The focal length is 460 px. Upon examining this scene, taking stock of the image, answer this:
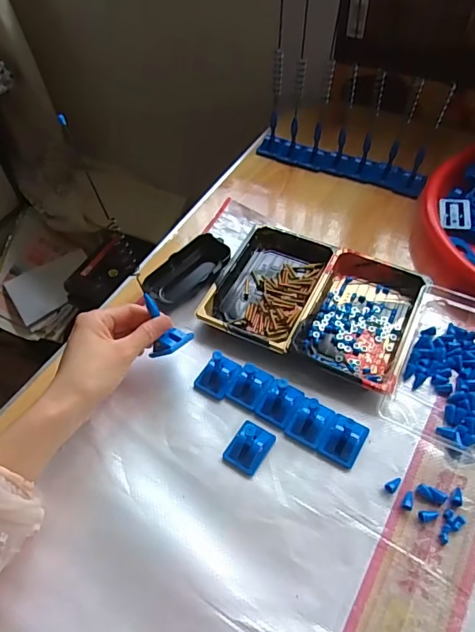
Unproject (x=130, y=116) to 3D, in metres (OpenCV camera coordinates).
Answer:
(-0.277, -0.511, 1.193)

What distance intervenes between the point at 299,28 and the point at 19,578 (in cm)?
65.7

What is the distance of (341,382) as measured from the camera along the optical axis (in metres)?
0.463

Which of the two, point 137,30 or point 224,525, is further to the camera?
point 137,30

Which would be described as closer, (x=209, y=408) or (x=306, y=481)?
(x=306, y=481)

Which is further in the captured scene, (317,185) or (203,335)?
(317,185)

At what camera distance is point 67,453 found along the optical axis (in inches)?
16.68

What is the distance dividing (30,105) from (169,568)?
1.030 meters

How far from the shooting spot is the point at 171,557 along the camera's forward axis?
36.7 centimetres

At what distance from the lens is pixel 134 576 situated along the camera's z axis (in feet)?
1.187

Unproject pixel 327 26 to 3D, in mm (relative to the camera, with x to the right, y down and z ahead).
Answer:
(106, -342, 562)

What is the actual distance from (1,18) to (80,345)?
0.858 metres

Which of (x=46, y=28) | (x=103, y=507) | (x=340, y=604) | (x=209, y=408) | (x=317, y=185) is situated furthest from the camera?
(x=46, y=28)

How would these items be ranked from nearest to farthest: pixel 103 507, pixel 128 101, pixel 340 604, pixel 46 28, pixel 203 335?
pixel 340 604 → pixel 103 507 → pixel 203 335 → pixel 46 28 → pixel 128 101

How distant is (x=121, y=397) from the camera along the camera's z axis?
0.467 meters

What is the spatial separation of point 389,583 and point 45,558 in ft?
0.925

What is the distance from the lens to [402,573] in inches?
14.27

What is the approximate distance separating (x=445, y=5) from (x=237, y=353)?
0.544 m

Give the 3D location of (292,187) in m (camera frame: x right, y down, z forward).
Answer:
(0.080, -0.187, 0.684)

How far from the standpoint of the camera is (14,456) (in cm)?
35.1

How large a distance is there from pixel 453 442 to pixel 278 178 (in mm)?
435

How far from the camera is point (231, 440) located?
430mm

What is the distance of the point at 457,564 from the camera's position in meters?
0.365
